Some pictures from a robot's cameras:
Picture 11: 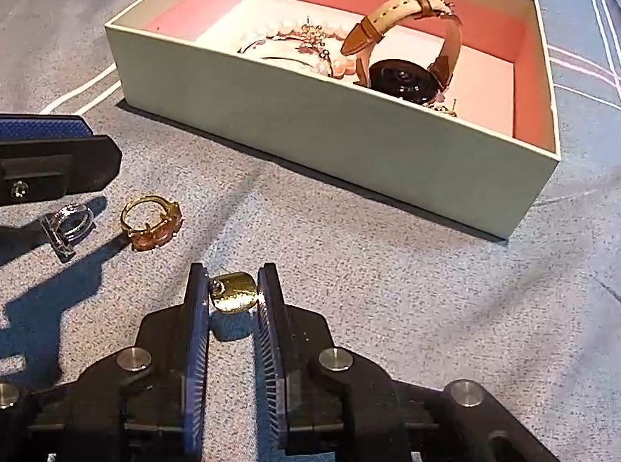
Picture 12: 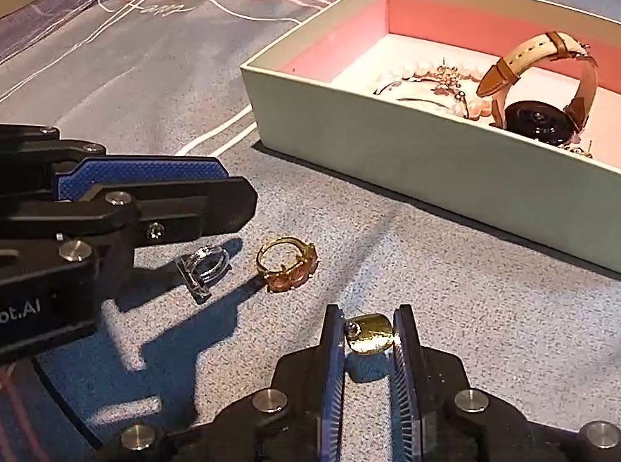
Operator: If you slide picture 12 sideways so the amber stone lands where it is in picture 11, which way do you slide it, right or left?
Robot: left
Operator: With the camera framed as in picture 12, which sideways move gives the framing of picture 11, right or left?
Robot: right
